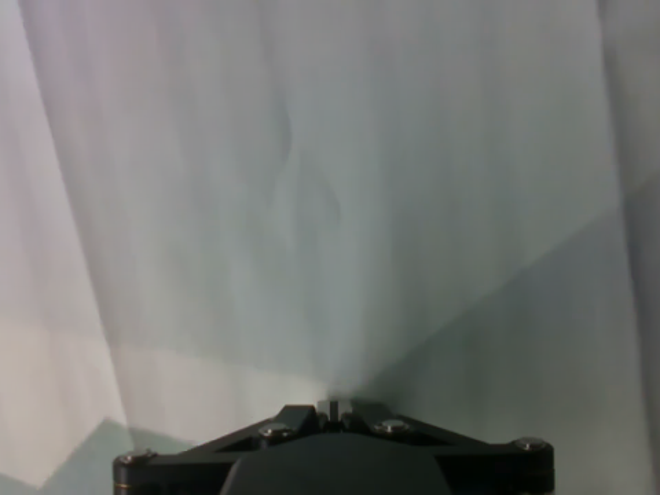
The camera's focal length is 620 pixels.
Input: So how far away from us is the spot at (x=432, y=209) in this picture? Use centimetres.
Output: 23.6
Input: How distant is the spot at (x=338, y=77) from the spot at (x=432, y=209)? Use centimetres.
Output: 6.1
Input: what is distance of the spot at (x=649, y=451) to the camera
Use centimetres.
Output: 23.9
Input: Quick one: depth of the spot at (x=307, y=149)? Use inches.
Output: 9.5
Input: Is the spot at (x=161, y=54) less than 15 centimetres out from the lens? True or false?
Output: False
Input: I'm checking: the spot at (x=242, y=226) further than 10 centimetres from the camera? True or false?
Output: True
